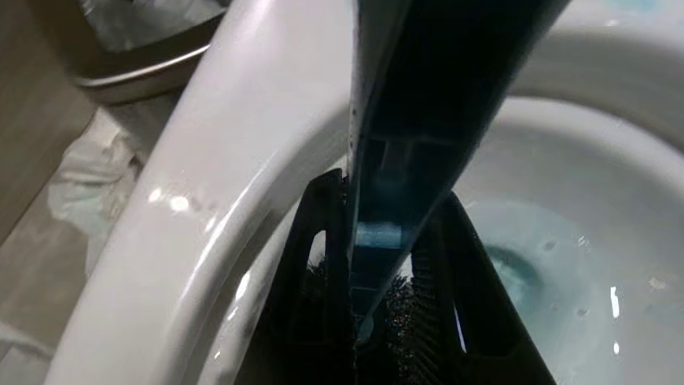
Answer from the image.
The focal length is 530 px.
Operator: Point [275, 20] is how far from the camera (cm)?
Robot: Roughly 21.3 cm.
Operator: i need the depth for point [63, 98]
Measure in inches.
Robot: That's 22.7 in.
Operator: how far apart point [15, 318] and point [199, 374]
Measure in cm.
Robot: 46.8 cm
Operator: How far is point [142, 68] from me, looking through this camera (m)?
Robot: 0.343 m from the camera.
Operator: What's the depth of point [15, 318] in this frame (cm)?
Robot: About 56.4 cm.
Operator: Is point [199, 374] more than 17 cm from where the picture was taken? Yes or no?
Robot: yes
